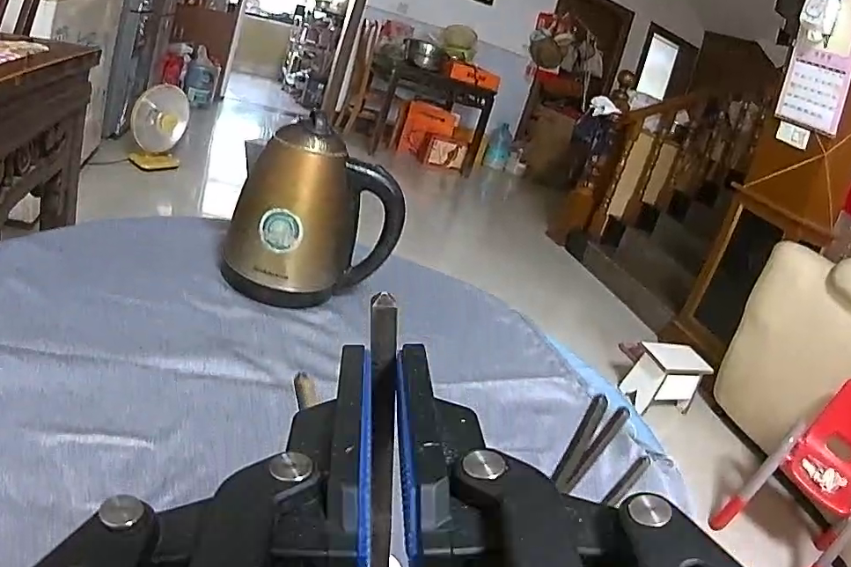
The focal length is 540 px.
Question: To push the bronze electric kettle out of the shot without it ever being centred, should the camera turn right or left?
A. left
B. right
Answer: B

Question: Does the bronze electric kettle come before or after the image centre in a left-to-right scan?
A. before
B. after
Answer: A

